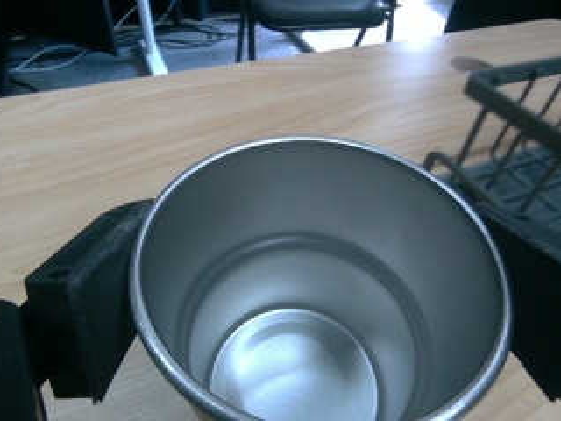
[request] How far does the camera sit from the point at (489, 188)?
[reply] 22.0 centimeters
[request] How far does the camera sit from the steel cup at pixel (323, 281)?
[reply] 12.0 centimeters
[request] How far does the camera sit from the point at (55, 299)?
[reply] 6.3 centimeters
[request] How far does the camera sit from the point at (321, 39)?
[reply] 188.1 centimeters
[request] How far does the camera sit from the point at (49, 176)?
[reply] 26.1 centimeters
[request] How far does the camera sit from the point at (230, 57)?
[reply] 172.9 centimeters
